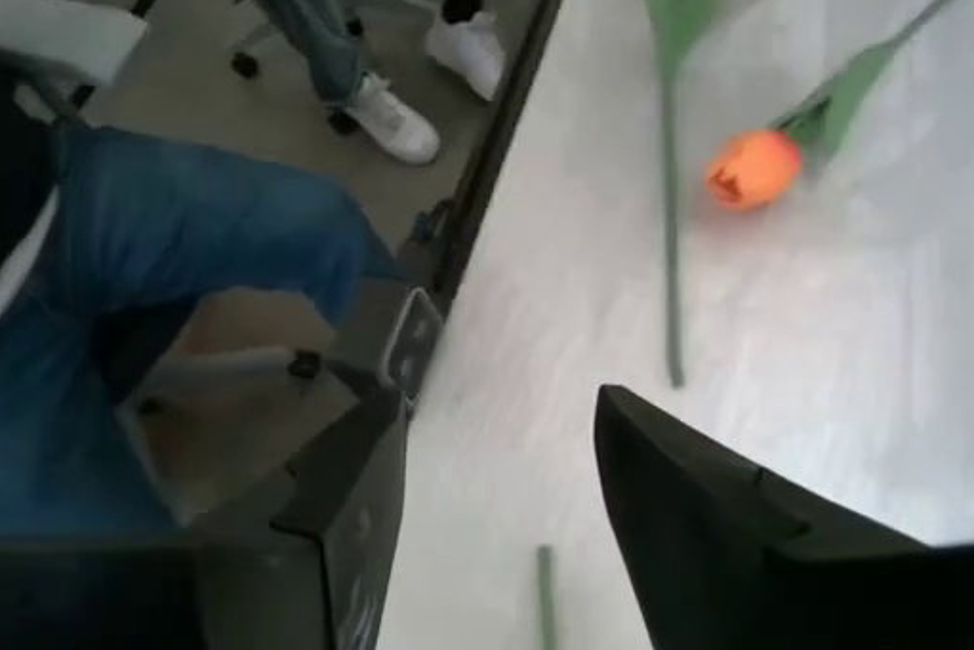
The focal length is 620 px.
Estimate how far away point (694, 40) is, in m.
0.348
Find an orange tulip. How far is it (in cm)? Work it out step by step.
Pixel: (755, 166)
Opposite edges: (721, 202), (786, 137)
Size in pixels = sqrt((786 - 721)^2 + (202 - 137)^2) = 92 px
Real size ≈ 3.9 cm
Depth = focal length * real size / size in pixels = 620 * 3.9 / 92 = 26.3 cm
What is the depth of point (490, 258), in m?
0.313
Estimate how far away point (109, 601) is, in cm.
3.5
